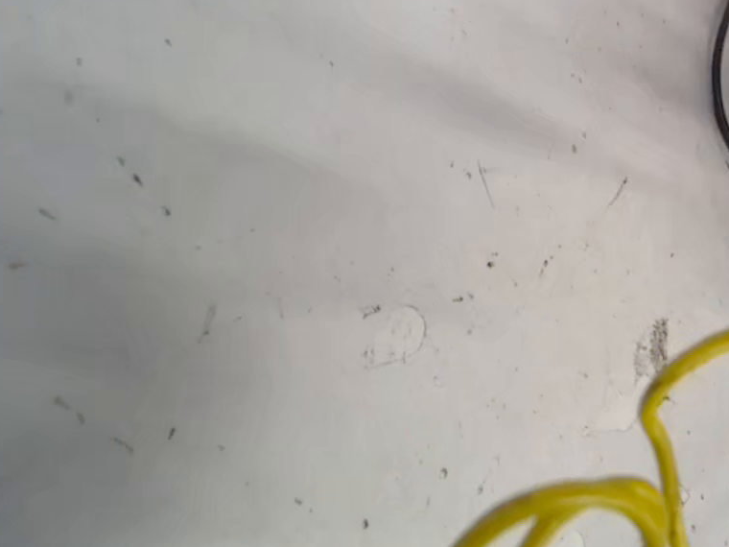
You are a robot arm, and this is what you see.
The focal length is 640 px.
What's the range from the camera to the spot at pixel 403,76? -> 16.1 centimeters.
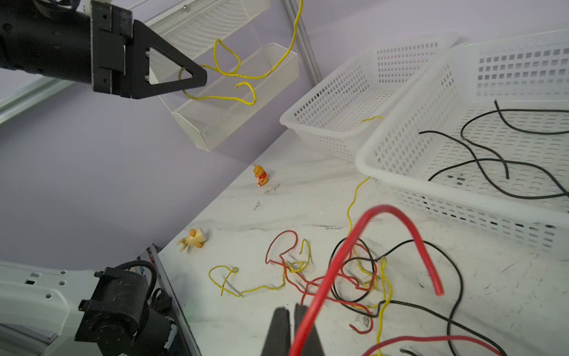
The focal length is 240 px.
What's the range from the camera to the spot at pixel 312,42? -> 80.5 centimeters.
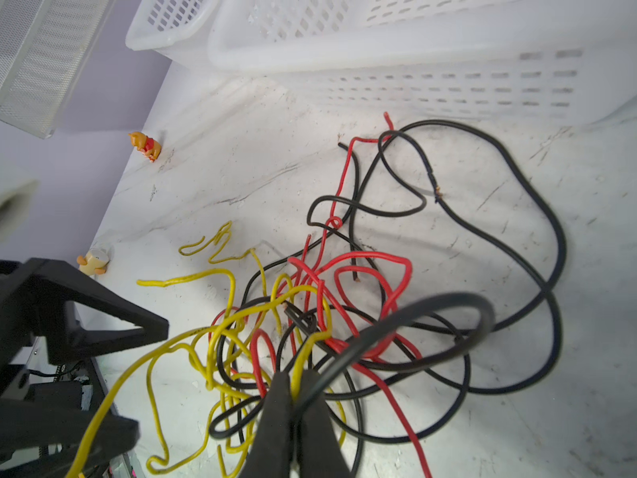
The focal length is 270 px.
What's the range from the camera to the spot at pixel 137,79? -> 52.0 centimeters.
